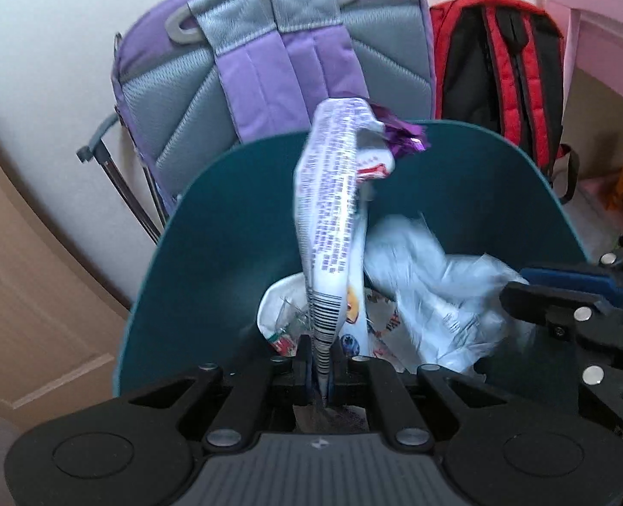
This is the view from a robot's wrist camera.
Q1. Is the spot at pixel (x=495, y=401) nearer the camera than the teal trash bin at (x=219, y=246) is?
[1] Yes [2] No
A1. 1

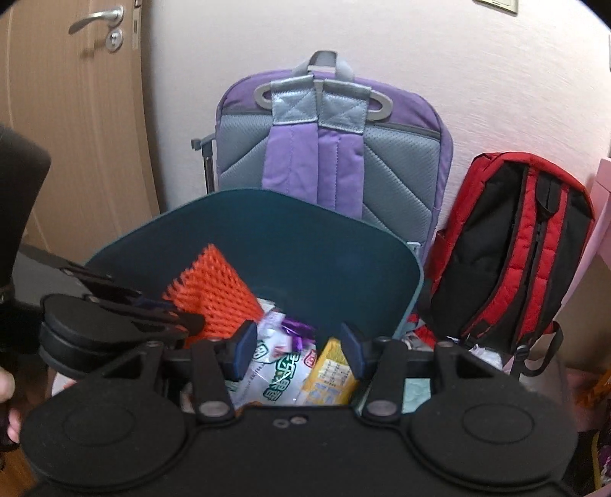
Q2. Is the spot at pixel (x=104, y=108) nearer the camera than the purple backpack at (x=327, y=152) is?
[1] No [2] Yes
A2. 1

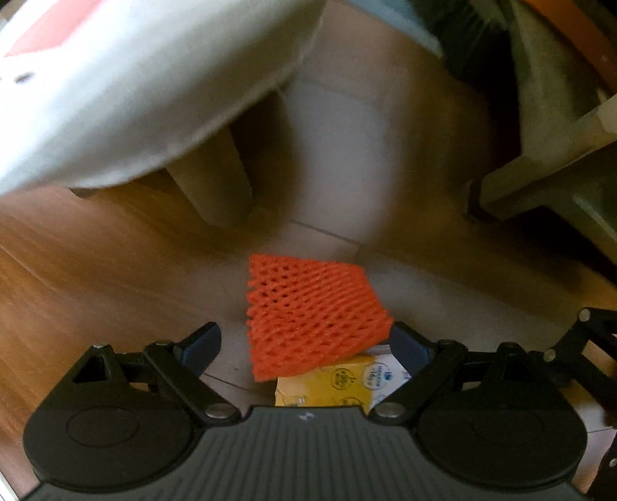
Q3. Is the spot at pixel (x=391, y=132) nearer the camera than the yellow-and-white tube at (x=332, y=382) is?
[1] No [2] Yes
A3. 1

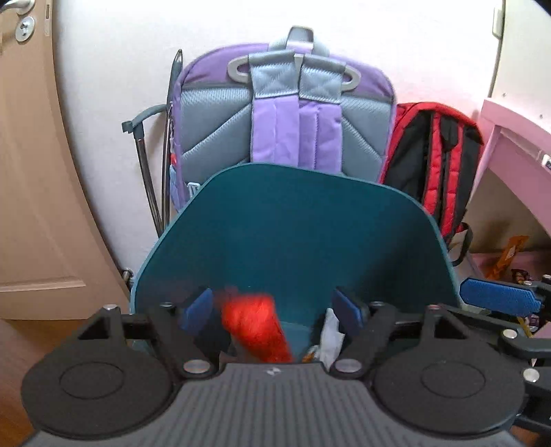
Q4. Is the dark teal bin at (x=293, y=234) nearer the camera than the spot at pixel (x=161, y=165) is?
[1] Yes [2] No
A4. 1

